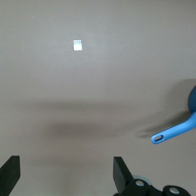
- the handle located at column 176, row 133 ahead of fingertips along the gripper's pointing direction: 278 mm.
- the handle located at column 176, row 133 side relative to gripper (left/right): Right.
